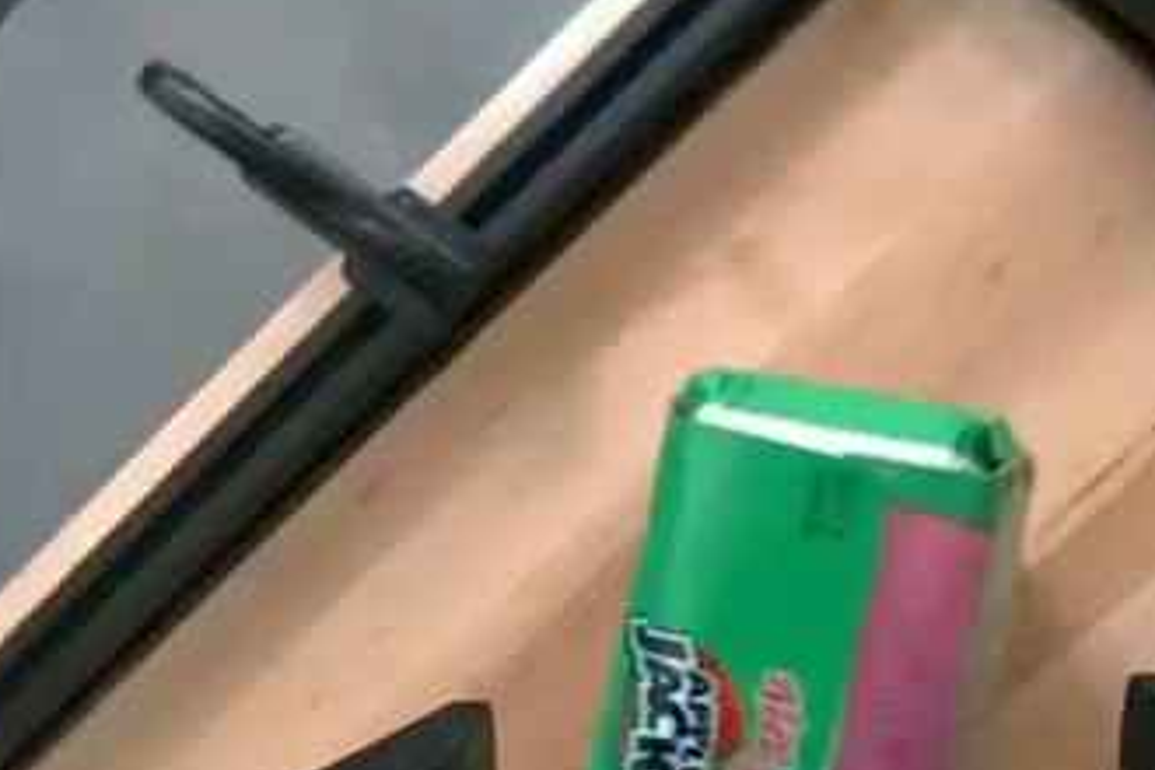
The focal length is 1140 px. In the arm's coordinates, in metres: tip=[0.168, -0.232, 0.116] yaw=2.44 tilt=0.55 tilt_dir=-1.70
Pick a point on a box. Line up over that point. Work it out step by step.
Box: at (803, 757)
Spot straight below the gripper: (847, 709)
Offset right in the image ≈ -0.005 m
Offset up in the image ≈ -0.005 m
Image right, in the arm's axes = (cos(yaw), sin(yaw)) = (cos(2.44), sin(2.44)) = (-0.764, 0.645)
Image up, in the arm's axes = (-sin(yaw), cos(yaw)) = (-0.645, -0.764)
Move = offset right * image right + offset up * image up = -0.005 * (-0.764, 0.645) + (-0.005) * (-0.645, -0.764) = (0.007, 0.001) m
New position = tip + move = (0.168, -0.232) + (0.007, 0.001) = (0.175, -0.231) m
Distance to move = sqrt(0.007^2 + 0.001^2) = 0.007 m
Lined up already (within 0.02 m)? 0.007 < 0.02, so yes
